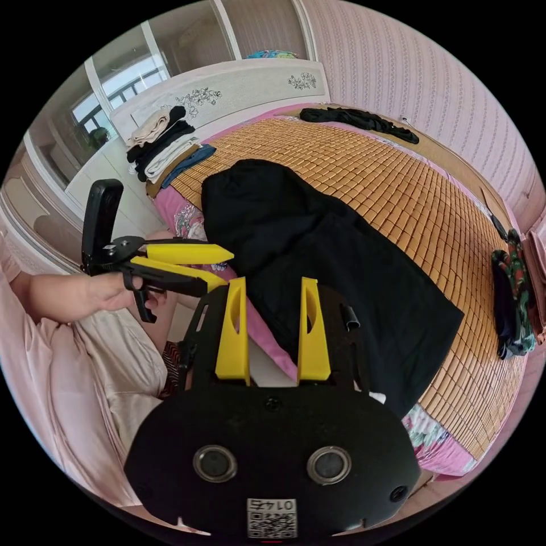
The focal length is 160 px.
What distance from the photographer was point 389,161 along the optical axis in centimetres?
40.6

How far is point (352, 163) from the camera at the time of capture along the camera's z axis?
1.359 ft

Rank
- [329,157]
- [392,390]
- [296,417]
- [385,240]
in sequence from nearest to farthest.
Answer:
[296,417]
[392,390]
[385,240]
[329,157]

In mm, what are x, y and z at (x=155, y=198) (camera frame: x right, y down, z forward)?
(-557, -377, 573)

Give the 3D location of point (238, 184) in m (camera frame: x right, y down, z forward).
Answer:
(-0.091, -0.238, 0.360)

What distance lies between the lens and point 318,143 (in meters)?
0.490

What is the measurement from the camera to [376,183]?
366mm

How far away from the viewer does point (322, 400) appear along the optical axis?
0.044 m

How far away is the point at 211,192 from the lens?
0.359m

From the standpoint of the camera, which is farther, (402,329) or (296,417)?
(402,329)

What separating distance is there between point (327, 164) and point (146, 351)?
703 millimetres

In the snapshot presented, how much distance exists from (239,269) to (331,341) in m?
0.237

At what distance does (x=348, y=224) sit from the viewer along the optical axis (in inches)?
11.46

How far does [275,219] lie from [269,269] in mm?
109

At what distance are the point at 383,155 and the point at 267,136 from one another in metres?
0.527

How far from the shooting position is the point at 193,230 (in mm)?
391

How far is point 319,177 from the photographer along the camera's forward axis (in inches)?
15.72

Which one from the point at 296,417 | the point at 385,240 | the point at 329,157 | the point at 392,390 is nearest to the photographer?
the point at 296,417

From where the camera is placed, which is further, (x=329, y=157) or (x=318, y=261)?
(x=329, y=157)

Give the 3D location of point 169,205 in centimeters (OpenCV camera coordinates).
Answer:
(-39.5, -27.6, 49.4)

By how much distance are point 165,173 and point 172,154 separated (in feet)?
0.290

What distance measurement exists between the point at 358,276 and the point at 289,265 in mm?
122
